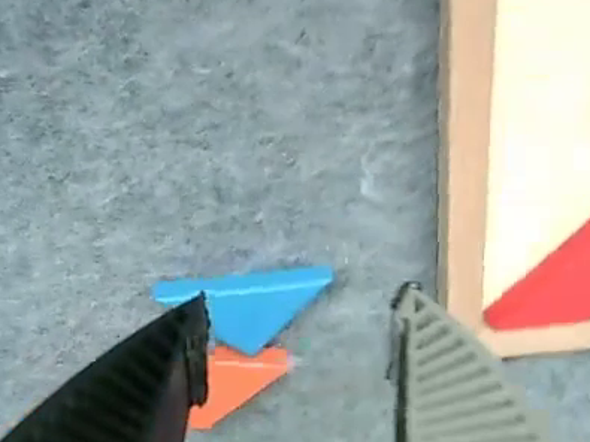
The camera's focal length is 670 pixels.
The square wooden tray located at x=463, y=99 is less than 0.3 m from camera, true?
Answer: yes
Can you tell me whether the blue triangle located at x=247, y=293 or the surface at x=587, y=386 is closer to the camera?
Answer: the blue triangle located at x=247, y=293
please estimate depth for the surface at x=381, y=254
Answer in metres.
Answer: approximately 0.184 m
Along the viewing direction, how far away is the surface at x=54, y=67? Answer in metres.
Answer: approximately 0.155 m
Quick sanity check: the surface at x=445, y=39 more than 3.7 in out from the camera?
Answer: yes
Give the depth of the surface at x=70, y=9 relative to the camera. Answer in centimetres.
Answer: approximately 14.9 cm
